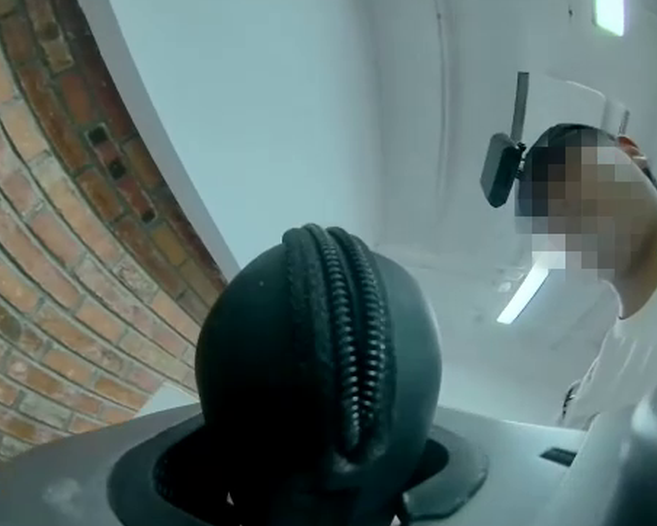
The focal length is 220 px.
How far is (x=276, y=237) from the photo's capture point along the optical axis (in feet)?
2.039

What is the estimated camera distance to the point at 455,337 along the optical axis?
2.909m

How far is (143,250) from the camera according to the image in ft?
1.244

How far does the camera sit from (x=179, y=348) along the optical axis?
48.1cm

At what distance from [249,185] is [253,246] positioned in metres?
0.150

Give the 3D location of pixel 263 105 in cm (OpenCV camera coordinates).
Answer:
(-14.7, -39.9, 48.0)

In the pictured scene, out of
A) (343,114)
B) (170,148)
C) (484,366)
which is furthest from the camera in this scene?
(484,366)

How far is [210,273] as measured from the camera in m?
0.566

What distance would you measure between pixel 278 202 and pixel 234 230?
0.601 feet

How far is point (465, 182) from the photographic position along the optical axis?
1827 mm

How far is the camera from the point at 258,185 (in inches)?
20.23

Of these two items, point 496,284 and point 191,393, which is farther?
point 496,284

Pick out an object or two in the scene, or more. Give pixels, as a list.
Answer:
- zipper (351,343)

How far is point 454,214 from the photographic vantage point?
206.3cm

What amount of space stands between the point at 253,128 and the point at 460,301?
2.744 metres

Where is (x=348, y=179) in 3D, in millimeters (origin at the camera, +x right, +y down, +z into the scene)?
(105, -427, 1111)

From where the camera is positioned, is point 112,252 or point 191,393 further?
point 191,393

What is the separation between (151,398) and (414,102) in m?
2.101
